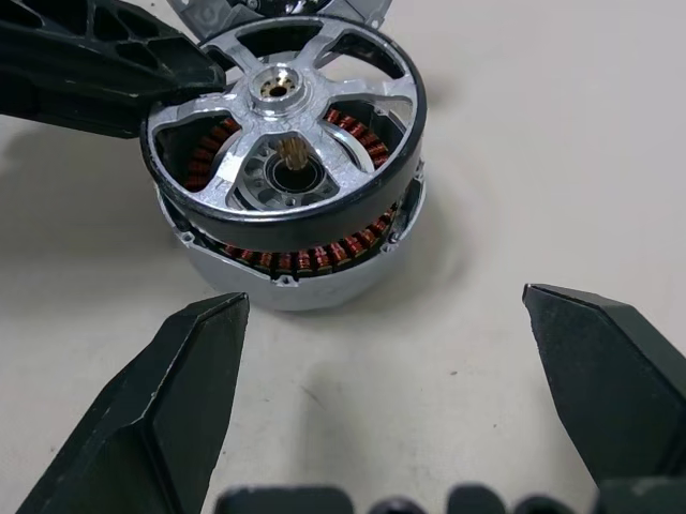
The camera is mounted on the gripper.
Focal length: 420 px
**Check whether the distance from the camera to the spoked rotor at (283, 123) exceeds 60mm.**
yes

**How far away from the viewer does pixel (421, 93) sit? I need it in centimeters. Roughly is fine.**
12cm

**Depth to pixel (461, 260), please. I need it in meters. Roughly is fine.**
0.17m

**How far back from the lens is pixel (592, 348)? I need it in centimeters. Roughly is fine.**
8cm

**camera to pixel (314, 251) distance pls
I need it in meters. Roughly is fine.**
0.13m

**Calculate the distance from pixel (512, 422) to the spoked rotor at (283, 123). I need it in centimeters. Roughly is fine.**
12cm

